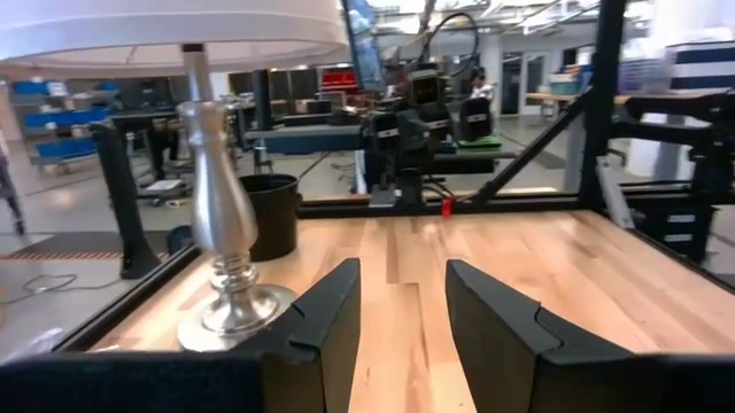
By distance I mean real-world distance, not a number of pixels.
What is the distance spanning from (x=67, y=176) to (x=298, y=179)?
18.354ft

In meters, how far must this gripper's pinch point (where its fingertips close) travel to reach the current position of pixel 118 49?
0.273

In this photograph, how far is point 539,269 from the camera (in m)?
0.521

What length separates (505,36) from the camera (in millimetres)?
4480

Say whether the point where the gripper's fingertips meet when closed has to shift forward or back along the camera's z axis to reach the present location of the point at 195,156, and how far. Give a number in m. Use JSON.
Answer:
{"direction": "forward", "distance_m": 0.213}

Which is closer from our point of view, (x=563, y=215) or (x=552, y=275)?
(x=552, y=275)

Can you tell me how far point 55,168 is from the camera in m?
4.656

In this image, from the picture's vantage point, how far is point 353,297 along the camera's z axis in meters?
0.084

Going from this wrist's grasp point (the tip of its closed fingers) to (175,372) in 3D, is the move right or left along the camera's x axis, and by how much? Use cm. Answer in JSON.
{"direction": "left", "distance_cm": 2.9}

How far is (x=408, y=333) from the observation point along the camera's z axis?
0.386 metres

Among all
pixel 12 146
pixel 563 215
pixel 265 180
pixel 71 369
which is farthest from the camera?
pixel 12 146

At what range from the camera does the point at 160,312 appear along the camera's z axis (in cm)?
47.3

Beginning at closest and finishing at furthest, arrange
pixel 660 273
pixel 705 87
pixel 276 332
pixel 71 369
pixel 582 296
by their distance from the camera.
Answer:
pixel 71 369 → pixel 276 332 → pixel 582 296 → pixel 660 273 → pixel 705 87

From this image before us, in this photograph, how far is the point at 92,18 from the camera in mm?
192

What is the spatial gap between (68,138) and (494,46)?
5164mm

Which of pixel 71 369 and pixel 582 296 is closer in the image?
pixel 71 369

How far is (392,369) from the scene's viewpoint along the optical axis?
0.337 meters

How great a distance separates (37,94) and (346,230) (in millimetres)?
5146

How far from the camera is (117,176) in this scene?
2.140 meters

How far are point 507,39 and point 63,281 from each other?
192.66 inches

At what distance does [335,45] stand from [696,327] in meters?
0.441

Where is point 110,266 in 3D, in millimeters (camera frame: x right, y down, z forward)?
(-1764, 385, 2498)

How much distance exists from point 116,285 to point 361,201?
2.142 meters

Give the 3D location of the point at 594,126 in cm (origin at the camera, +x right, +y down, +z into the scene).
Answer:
(42.7, -15.9, 70.4)

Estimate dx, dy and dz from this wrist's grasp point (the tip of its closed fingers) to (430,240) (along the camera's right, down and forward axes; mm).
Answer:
(92, 33, 535)

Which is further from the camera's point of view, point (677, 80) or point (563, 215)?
point (677, 80)

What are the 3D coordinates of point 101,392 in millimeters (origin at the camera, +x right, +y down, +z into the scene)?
(-26, 18, 36)
